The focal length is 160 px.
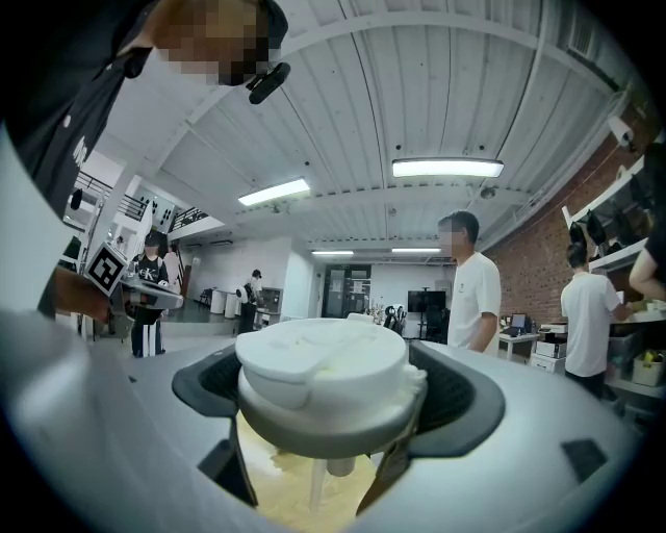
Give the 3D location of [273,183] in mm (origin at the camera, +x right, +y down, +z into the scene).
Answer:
(-987, -1387, 2446)

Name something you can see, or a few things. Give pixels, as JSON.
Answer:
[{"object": "lid", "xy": [321, 367]}]

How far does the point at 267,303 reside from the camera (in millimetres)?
3950

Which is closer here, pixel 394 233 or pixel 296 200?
pixel 296 200

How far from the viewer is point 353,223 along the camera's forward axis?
359.7 centimetres

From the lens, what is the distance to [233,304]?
164.10 inches

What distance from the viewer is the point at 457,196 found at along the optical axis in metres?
1.925

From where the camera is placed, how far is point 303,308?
4914 mm

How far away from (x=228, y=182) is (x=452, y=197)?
3.800 m

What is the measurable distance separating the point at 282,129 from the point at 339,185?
1.213 meters

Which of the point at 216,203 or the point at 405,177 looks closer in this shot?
the point at 405,177

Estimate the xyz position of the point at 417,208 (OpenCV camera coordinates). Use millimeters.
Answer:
(1663, -1057, 2675)

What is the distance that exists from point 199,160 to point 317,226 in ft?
9.405

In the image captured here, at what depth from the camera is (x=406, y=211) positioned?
2839mm

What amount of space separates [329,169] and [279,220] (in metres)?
2.045

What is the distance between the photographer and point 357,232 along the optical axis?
404.3 centimetres

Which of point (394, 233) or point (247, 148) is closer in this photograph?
point (247, 148)

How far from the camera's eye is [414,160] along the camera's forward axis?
1326 millimetres
